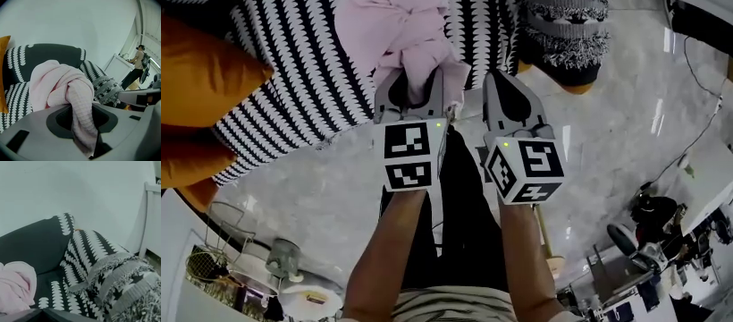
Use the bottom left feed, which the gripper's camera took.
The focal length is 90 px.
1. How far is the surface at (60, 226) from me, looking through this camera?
50.0 centimetres
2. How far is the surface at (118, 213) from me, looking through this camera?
73.1 centimetres
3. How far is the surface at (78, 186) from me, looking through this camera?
53.8 centimetres
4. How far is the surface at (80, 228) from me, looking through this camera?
63.3 centimetres
